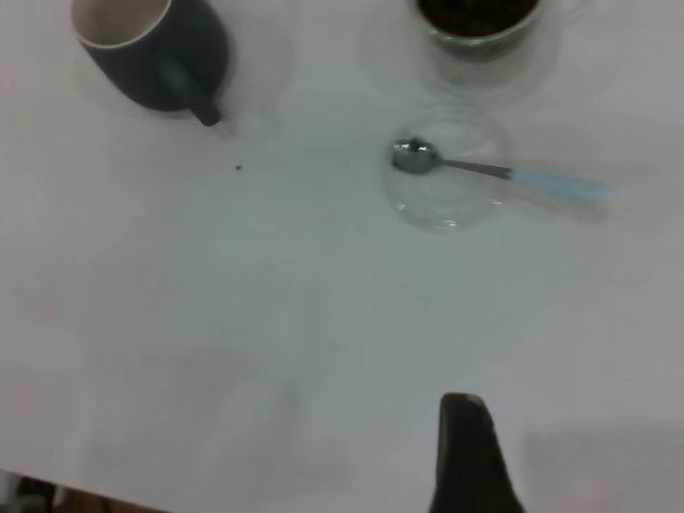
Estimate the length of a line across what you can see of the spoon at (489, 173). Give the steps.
True size: about 14.0 cm
Endpoints: (392, 150), (603, 201)
Size in pixels = sqrt((603 - 392)^2 + (201 - 150)^2) = 217 px
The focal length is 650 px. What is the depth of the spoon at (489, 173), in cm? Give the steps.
Distance from the camera = focal length * true size / size in pixels = 650 * 14.0 / 217 = 41.9 cm
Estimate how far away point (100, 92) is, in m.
0.53
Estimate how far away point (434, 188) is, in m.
0.44
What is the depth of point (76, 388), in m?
0.47
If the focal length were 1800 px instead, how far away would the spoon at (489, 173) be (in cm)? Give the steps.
Distance from the camera = focal length * true size / size in pixels = 1800 * 14.0 / 217 = 116.1 cm
